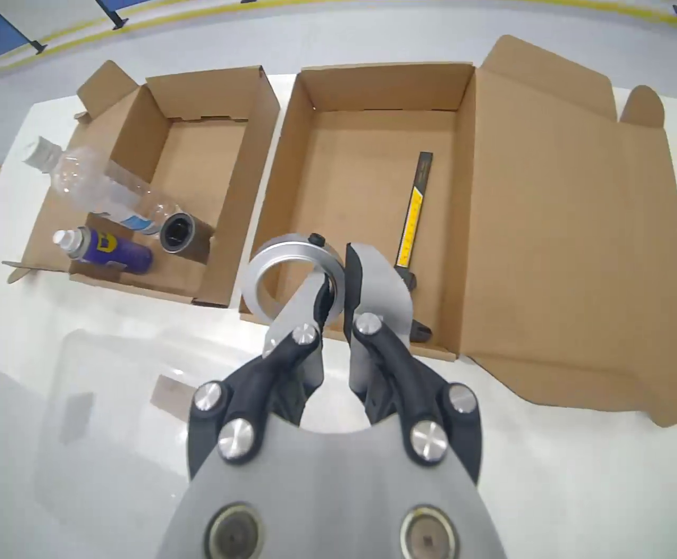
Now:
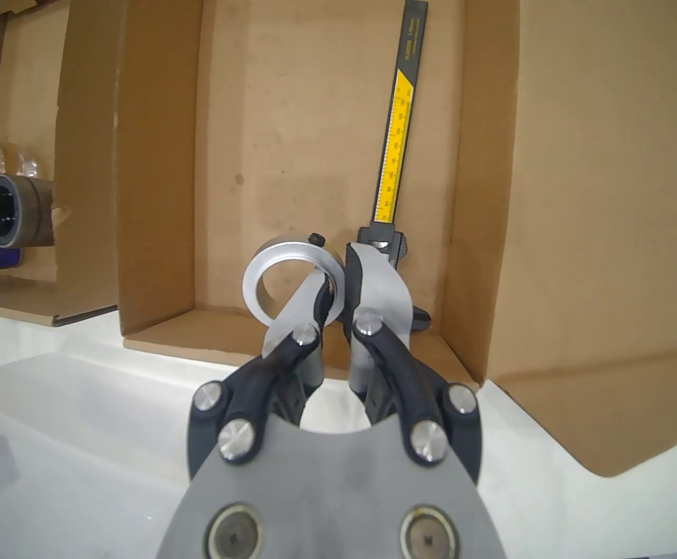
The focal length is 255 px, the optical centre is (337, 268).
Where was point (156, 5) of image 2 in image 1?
[290, 144]
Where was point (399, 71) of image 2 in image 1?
[414, 187]
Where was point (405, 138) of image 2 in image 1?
[417, 222]
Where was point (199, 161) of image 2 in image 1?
[293, 224]
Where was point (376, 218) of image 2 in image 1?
[398, 264]
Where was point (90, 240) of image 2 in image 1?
[224, 258]
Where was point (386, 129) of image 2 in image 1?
[406, 216]
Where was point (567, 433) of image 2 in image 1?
[507, 378]
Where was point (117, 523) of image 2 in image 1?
[144, 508]
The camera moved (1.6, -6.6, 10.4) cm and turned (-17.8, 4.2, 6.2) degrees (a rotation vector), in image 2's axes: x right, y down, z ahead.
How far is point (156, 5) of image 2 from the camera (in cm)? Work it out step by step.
Same point in image 1: (290, 144)
Lens distortion: too large to triangulate
Depth by eye: about 14.5 cm
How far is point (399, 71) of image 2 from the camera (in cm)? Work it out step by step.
Same point in image 1: (414, 187)
Lens distortion: too large to triangulate
Depth by eye: about 16.8 cm
